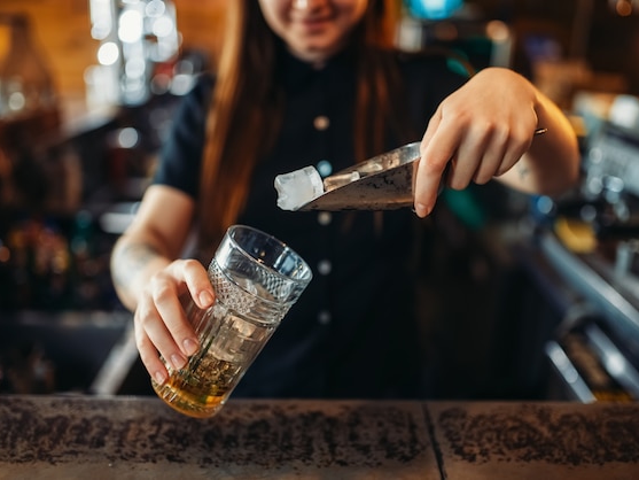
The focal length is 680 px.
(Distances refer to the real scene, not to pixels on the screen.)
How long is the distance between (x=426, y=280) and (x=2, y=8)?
4.76 m

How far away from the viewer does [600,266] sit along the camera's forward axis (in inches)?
80.3

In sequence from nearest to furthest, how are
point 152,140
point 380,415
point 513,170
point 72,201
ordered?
point 380,415 → point 513,170 → point 72,201 → point 152,140

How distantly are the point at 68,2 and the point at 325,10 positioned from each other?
703cm

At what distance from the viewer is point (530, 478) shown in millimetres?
775

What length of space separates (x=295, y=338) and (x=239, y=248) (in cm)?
72

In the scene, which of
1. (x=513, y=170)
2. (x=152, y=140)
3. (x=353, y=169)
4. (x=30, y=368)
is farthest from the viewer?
(x=152, y=140)

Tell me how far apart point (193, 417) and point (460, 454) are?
34 centimetres

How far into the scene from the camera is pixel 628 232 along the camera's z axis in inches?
86.2

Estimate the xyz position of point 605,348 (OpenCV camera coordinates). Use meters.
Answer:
(0.80, 0.30, 1.89)

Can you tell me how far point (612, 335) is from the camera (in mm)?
1946

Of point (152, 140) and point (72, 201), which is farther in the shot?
point (152, 140)

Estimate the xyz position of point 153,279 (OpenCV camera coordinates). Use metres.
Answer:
(-0.20, 0.05, 0.83)

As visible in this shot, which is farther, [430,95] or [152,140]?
[152,140]

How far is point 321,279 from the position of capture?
143cm

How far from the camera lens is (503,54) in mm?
4146

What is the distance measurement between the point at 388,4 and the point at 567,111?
2.25 meters

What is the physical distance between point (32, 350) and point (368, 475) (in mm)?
1371

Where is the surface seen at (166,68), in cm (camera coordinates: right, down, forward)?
(-182, -205, 812)

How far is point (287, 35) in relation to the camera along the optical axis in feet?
4.12

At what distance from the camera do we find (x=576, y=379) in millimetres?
1836

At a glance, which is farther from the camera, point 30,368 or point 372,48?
point 30,368

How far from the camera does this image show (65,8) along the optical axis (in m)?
7.38
